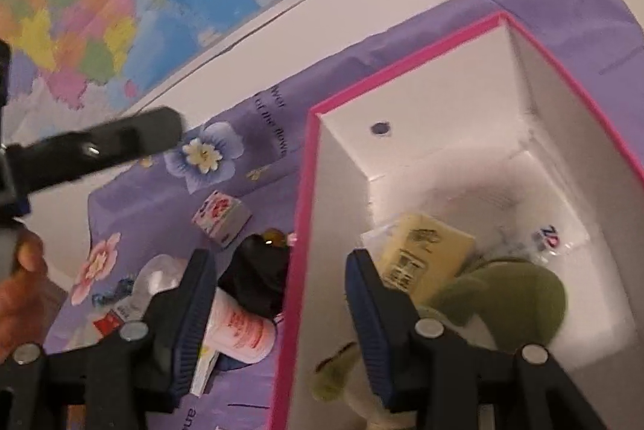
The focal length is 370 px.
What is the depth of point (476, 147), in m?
0.281
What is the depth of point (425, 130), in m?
0.295
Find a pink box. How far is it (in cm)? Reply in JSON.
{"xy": [304, 211], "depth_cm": 22.1}
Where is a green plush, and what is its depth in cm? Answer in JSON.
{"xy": [505, 295], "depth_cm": 12.8}
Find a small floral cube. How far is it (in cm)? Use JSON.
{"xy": [219, 217], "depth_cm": 42.0}
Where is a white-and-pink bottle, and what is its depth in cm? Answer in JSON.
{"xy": [242, 330], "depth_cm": 25.9}
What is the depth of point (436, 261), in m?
0.194
